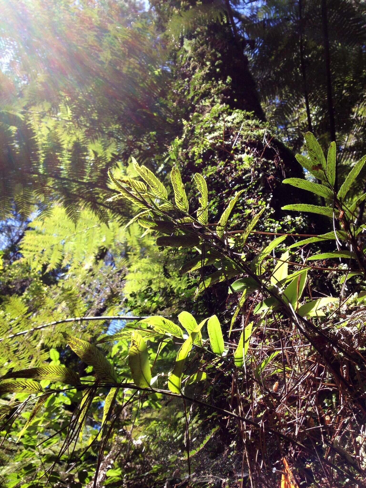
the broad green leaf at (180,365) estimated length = 11.0 cm.
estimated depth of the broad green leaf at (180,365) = 64.1 cm.
